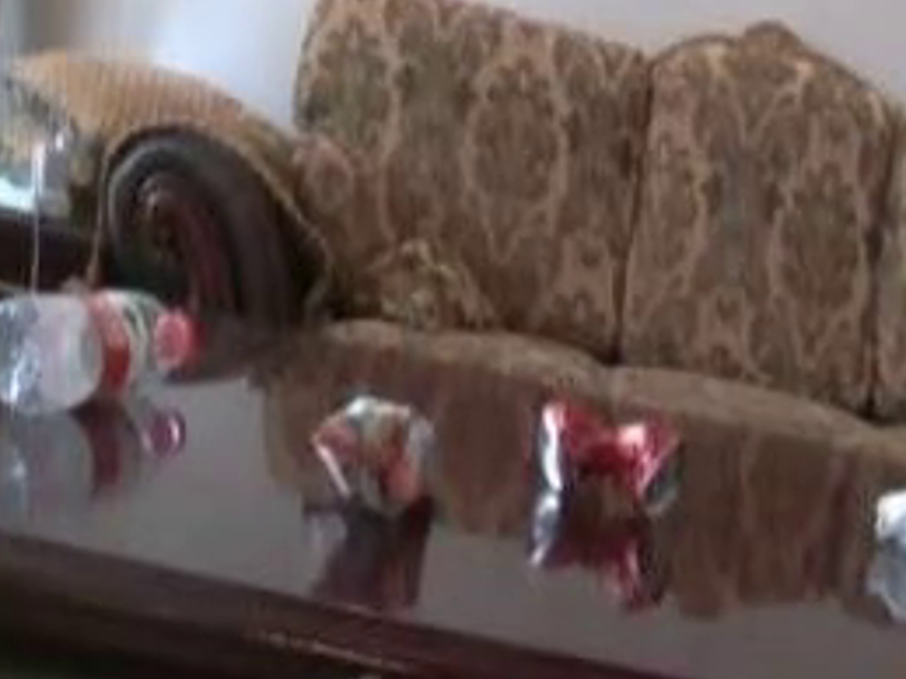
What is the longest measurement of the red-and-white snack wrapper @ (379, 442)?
Around 74 millimeters

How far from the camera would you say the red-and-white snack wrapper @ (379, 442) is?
Around 718 millimeters

